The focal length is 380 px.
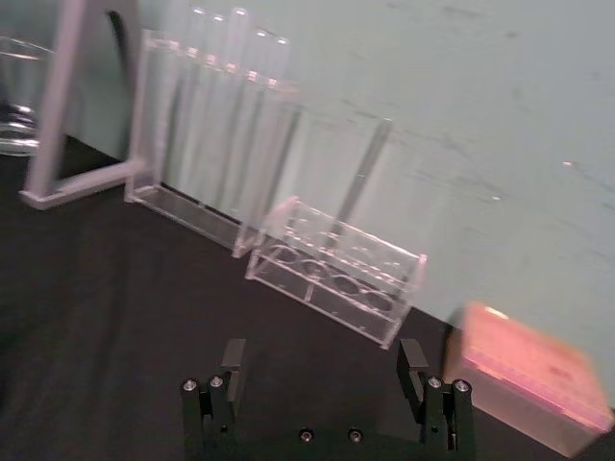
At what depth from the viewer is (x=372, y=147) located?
0.39 meters

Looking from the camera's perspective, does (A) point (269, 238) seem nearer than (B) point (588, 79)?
No

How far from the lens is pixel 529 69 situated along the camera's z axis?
1.033 feet

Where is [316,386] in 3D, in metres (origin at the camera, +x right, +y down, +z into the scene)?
(0.009, 0.122, 0.295)

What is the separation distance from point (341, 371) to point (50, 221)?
1.011 ft

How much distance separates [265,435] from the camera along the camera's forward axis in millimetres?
250

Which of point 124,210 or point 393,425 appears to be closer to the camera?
point 393,425

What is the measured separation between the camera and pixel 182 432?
233 millimetres

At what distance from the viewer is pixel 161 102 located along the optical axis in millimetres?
406

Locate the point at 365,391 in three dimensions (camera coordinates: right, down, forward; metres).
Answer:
(0.049, 0.130, 0.305)

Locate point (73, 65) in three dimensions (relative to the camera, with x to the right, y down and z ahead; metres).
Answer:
(-0.211, -0.150, 0.341)

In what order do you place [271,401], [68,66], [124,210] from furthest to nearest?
[124,210], [68,66], [271,401]

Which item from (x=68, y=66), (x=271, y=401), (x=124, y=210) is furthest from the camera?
(x=124, y=210)

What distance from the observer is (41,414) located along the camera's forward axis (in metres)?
0.22

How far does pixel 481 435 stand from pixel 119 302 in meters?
0.31

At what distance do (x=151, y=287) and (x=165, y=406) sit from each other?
0.380 feet

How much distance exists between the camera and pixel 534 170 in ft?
1.11

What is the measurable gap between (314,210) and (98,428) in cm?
28.4

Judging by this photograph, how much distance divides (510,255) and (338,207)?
18.1cm

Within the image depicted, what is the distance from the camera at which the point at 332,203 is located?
1.395ft

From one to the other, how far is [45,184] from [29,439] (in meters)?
0.25

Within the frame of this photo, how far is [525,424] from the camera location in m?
0.31

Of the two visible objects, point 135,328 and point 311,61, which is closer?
point 135,328
